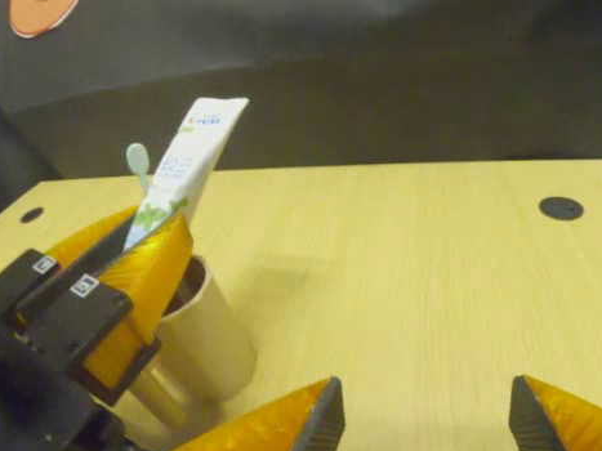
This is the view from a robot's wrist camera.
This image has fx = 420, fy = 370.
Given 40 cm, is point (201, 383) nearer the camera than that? Yes
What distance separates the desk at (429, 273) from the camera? 35.5 cm
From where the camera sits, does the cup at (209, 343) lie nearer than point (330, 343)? Yes
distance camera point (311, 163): 60.5 cm
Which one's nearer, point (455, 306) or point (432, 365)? Point (432, 365)
